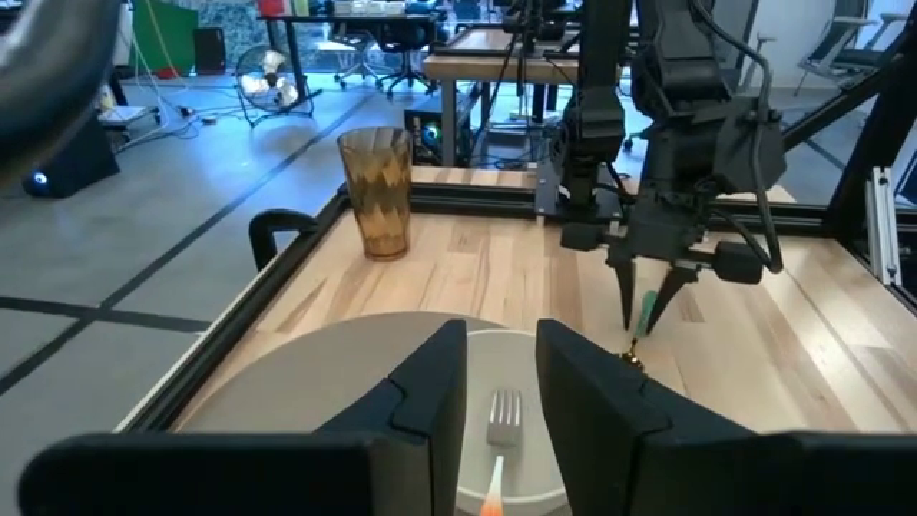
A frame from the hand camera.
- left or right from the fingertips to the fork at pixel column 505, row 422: right
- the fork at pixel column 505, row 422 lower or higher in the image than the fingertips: lower
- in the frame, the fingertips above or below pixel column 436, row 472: above
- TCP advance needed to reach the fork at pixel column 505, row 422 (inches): 8.8
